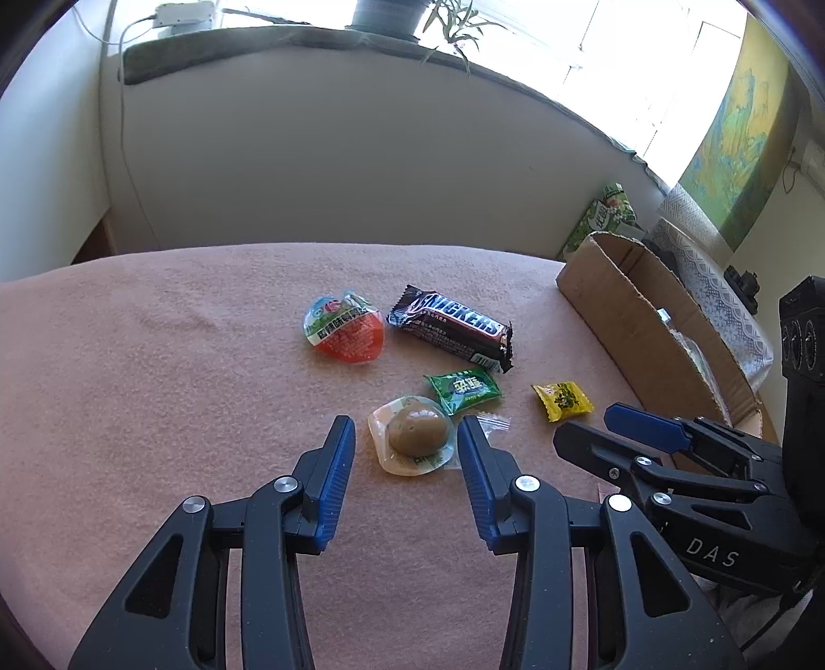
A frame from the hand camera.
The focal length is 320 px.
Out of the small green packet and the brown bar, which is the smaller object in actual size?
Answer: The small green packet.
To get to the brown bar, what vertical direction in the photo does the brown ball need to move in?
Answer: Up.
